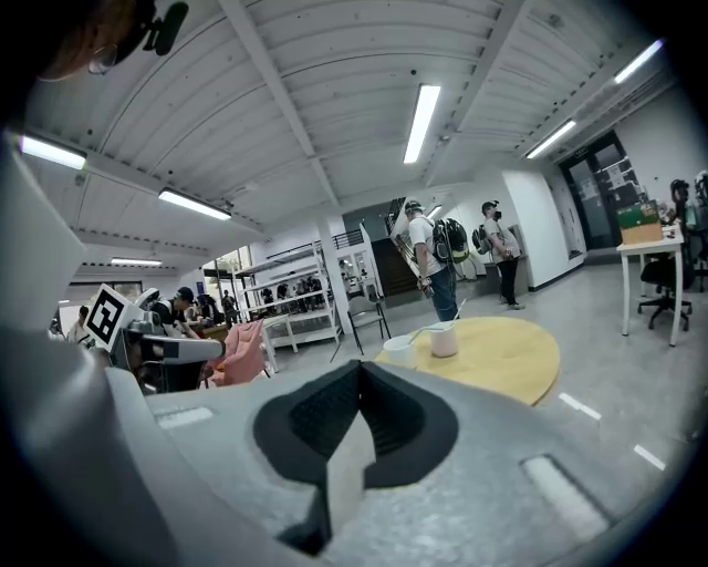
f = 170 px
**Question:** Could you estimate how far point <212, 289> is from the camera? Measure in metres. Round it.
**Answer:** Around 5.90 metres

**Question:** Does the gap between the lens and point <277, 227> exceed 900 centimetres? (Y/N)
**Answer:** N

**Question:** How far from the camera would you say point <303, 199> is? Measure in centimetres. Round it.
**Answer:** Around 325 centimetres

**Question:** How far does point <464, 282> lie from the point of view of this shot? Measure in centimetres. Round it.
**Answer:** Around 390 centimetres

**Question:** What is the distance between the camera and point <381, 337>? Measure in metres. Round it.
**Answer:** Around 2.77 metres

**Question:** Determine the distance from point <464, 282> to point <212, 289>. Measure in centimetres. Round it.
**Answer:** Around 925 centimetres

